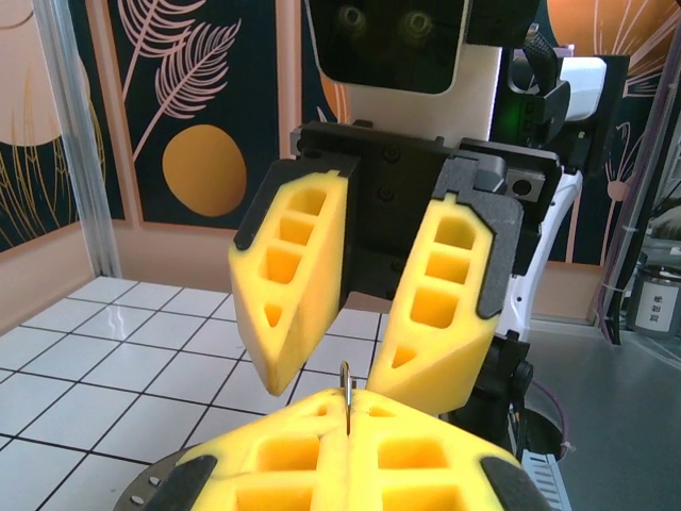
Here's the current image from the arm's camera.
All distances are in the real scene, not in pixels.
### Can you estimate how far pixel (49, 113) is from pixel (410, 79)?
89 centimeters

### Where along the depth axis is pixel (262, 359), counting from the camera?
10 centimeters

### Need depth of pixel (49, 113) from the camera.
77 centimeters

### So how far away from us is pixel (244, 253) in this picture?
12 centimeters

